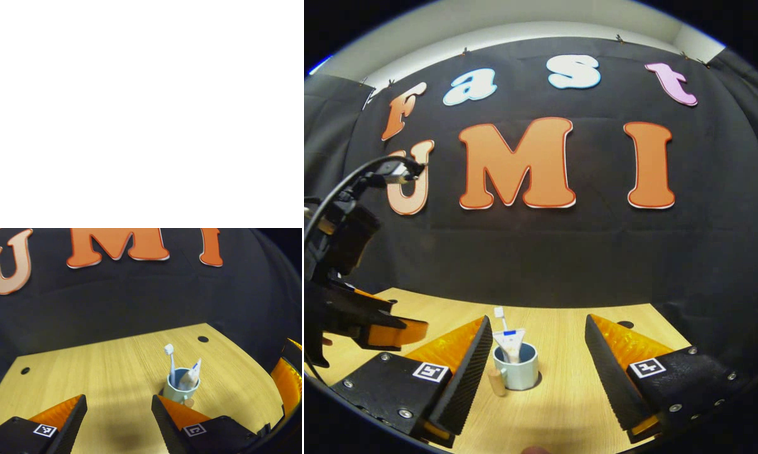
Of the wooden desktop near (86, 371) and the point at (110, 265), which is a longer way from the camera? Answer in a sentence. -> Out of the wooden desktop near (86, 371) and the point at (110, 265), the one further from the camera is the wooden desktop near (86, 371).
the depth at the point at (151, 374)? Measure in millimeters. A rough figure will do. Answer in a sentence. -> The distance from the camera to the point at (151, 374) is 389 mm.
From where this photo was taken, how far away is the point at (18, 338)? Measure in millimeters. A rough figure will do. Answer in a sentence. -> The range from the camera to the point at (18, 338) is 311 mm.
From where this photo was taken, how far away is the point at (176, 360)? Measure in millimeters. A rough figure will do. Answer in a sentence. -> From where the picture was taken, the point at (176, 360) is about 445 mm away.
